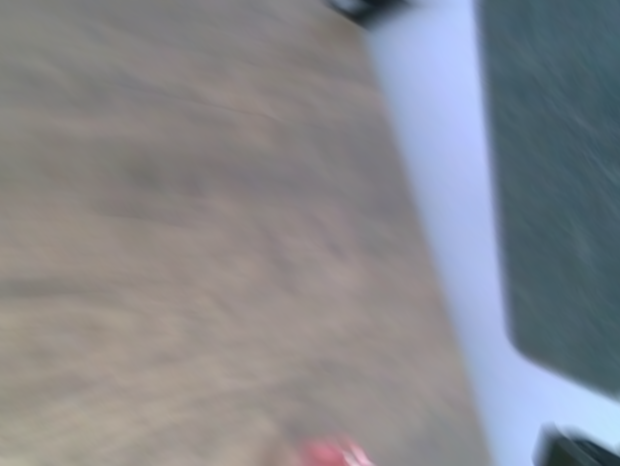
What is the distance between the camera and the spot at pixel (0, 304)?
About 26.3 cm.
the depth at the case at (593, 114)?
About 15.0 cm.
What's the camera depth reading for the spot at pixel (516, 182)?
About 18.3 cm.
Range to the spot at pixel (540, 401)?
About 76.7 cm.
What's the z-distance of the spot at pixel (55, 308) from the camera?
About 28.7 cm.
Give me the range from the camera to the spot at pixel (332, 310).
About 52.3 cm.
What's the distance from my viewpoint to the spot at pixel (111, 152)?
About 35.5 cm.
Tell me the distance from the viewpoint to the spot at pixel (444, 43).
About 81.4 cm.
